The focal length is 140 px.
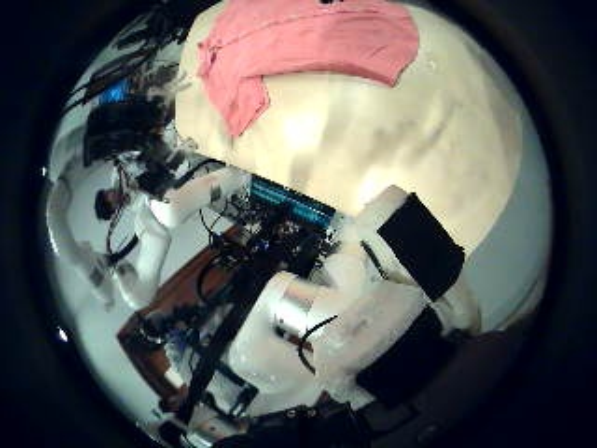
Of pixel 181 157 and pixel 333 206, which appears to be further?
pixel 333 206

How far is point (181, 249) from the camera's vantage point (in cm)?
141.5

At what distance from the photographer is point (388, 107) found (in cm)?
18.1

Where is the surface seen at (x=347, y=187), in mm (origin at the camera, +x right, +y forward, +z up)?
(126, 310, 76)

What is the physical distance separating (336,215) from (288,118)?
28.9cm

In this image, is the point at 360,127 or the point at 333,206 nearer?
the point at 360,127

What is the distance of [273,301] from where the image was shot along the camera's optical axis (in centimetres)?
19.5

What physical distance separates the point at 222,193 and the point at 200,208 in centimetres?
8.9

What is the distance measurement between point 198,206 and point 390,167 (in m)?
0.490

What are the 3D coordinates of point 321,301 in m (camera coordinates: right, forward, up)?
(0.040, 0.182, -0.117)

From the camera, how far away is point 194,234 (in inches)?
63.46

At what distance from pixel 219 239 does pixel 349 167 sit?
0.335m

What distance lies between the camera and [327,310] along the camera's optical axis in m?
0.170

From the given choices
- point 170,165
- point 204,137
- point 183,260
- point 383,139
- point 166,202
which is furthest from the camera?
point 183,260

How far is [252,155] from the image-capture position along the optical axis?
38.2cm

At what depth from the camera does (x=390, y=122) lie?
195 millimetres

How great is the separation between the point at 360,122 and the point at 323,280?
31.8cm

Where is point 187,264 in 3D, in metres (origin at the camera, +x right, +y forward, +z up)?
(-1.201, 1.310, -0.498)

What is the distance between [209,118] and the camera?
37.1cm

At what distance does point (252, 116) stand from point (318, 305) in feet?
1.428

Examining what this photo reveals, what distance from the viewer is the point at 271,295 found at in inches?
7.80

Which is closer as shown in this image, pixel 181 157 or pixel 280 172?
pixel 181 157

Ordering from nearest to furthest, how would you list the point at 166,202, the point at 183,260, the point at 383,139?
the point at 383,139 < the point at 166,202 < the point at 183,260
